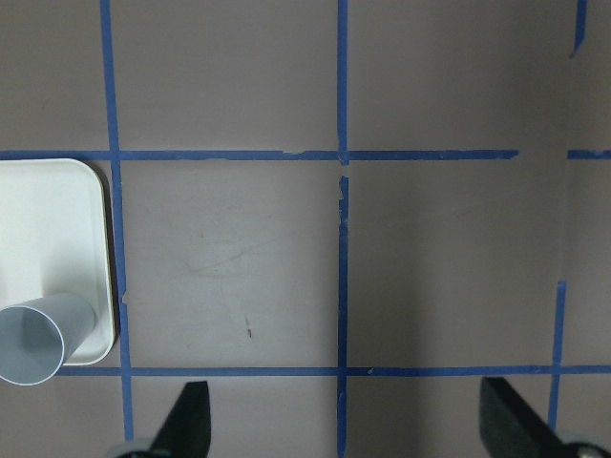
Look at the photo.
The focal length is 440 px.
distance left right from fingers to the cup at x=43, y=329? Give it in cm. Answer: It comes to 29.5 centimeters left.
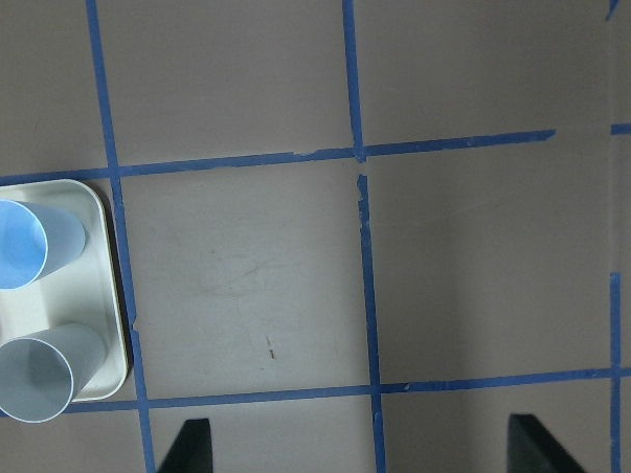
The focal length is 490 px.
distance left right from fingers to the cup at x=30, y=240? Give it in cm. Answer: It comes to 29.9 centimeters left.
